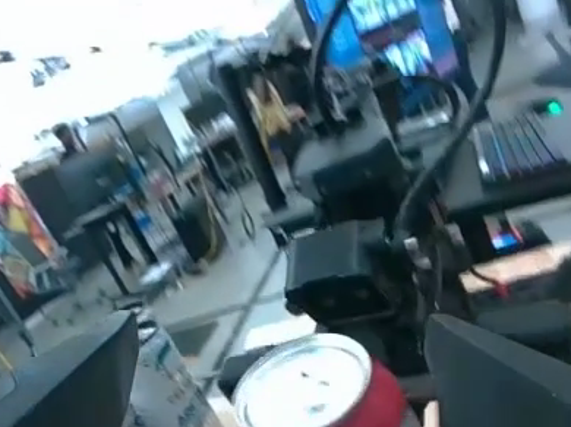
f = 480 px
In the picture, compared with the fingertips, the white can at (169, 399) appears lower.
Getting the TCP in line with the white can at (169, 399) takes 7.0 cm to the left and 19.7 cm down.
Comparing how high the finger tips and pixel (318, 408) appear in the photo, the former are higher.
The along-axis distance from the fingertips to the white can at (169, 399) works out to 23.1 cm.
